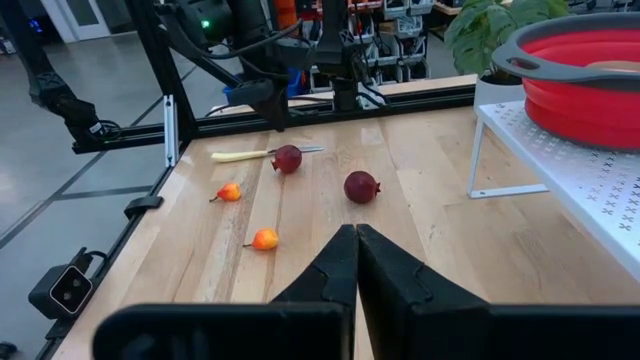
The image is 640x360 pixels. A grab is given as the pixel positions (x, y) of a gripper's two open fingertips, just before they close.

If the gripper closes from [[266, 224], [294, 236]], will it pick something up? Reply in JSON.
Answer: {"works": false, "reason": "misses"}

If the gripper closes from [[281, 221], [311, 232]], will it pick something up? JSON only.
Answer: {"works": false, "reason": "misses"}

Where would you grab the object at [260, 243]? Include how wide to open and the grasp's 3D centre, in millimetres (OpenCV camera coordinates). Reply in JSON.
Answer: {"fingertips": [[247, 247], [286, 240]], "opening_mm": 52, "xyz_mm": [-72, 83, 428]}

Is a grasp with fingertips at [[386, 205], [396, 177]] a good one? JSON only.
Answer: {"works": false, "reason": "misses"}

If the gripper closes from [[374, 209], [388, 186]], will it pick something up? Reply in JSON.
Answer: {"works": false, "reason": "slips"}

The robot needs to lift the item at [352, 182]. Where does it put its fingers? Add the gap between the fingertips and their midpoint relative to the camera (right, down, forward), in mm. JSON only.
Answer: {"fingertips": [[342, 184], [383, 203]], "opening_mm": 77, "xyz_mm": [61, 18, 483]}

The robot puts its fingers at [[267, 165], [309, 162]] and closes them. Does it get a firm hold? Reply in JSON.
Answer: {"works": true}

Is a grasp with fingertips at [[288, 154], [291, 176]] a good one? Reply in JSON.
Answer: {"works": true}

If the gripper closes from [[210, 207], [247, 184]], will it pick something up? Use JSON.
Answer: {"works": true}

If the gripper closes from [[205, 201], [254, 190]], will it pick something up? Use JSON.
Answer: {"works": true}

